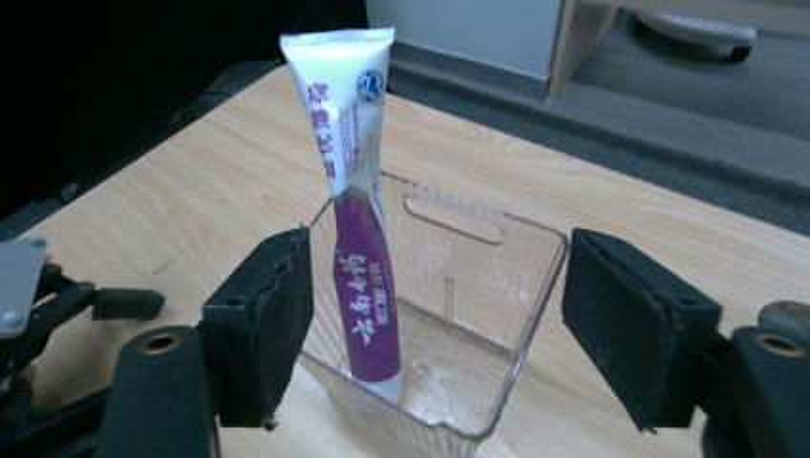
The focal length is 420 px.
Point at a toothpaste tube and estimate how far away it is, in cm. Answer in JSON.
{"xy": [335, 60], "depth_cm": 16.3}
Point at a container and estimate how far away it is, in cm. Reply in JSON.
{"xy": [476, 258], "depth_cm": 21.3}
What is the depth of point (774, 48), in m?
1.44
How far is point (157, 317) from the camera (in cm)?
30.3
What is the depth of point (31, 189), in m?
1.20
